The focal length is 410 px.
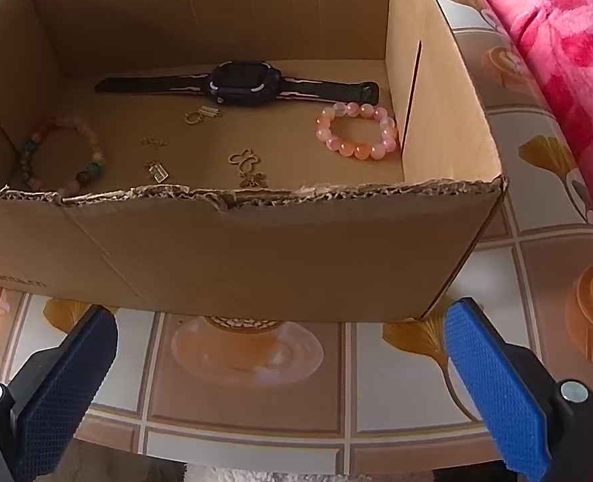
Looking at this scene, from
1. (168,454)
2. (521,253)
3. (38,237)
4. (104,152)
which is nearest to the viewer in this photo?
(38,237)

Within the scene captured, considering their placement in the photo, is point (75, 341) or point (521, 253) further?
point (521, 253)

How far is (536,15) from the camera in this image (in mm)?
297

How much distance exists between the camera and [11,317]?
0.209 metres

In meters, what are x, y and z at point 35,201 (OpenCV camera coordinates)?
(-0.085, -0.011, 0.115)

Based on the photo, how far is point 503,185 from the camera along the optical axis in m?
0.103

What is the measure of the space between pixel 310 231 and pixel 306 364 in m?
0.095

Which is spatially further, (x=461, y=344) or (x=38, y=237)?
(x=38, y=237)

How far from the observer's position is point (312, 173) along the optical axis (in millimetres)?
249

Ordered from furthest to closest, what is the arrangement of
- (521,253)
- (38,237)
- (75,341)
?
(521,253)
(38,237)
(75,341)

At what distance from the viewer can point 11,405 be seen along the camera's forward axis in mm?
64

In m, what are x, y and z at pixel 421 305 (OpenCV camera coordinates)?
(0.056, 0.030, 0.179)

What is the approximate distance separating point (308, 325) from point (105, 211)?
11.9 cm

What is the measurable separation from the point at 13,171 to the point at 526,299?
0.358 m

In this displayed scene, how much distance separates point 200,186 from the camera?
0.249 meters

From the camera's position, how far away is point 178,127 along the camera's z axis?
277mm

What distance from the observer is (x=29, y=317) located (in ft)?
0.689

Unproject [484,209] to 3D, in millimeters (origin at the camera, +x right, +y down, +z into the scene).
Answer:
(54, -8, 110)

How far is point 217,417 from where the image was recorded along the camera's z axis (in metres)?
0.182

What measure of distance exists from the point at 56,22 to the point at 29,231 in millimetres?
247

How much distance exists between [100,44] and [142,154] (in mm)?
125

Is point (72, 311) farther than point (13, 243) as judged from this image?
Yes

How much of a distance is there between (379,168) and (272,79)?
10.2 centimetres
